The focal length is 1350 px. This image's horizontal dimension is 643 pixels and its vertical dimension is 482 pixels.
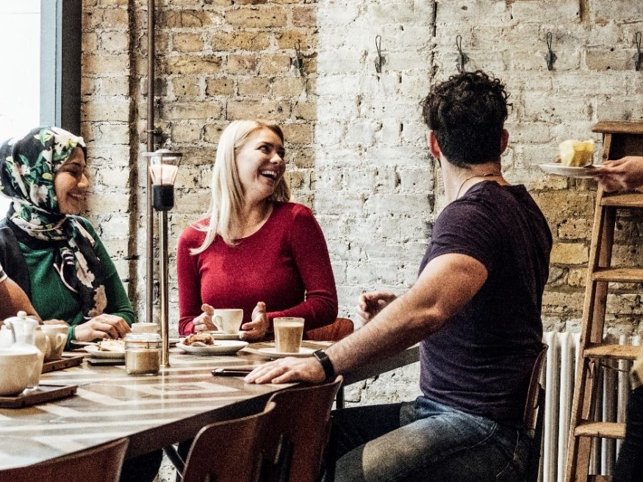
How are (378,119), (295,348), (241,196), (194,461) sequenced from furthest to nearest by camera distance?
(378,119) → (241,196) → (295,348) → (194,461)

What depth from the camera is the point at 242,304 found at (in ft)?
13.0

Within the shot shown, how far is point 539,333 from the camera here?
3264 millimetres

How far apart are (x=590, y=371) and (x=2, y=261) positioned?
6.36 ft

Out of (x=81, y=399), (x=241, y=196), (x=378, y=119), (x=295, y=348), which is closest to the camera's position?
(x=81, y=399)

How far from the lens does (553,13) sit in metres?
4.63

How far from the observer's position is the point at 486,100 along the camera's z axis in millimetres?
3152

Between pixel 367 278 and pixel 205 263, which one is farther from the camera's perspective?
pixel 367 278

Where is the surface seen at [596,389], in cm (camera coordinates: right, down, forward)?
(92, 50, 452)

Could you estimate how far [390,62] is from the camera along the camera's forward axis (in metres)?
4.79

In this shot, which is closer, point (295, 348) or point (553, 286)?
point (295, 348)

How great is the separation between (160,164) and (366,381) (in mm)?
2132

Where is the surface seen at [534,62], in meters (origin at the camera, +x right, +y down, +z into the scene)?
(0.74, -0.61, 4.65)

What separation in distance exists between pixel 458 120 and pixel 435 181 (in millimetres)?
1583

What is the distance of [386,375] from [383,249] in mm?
451

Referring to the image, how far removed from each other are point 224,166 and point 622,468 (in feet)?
4.70

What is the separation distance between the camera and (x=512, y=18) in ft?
15.3

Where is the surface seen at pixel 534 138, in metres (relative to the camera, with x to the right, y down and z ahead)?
(0.74, -0.35, 4.66)

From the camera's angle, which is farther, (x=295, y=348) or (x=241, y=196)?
(x=241, y=196)

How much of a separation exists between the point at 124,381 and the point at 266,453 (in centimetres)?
64

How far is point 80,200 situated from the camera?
399 cm

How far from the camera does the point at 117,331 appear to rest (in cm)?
357

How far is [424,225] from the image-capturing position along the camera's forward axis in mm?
4792
